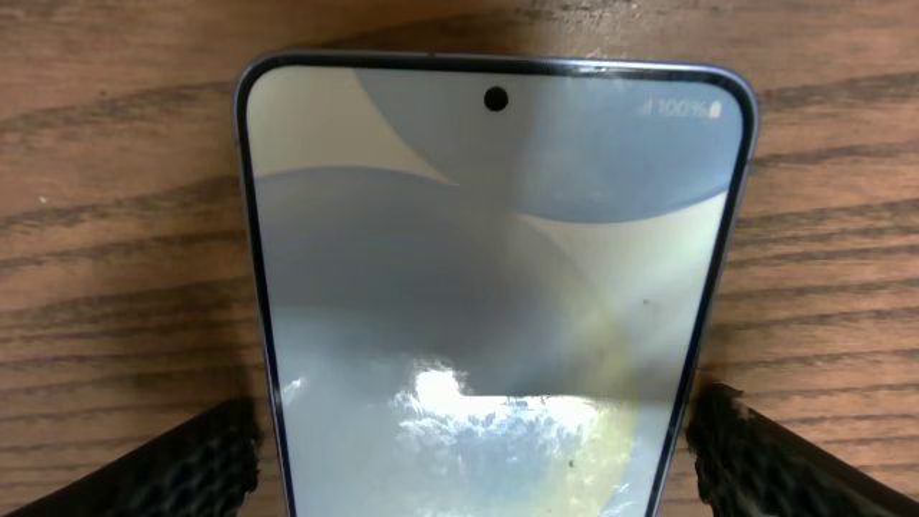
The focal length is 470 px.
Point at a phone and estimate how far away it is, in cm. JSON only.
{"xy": [493, 196], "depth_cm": 7.2}
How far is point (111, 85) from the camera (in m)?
0.072
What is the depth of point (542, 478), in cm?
9.2
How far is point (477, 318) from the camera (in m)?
0.080
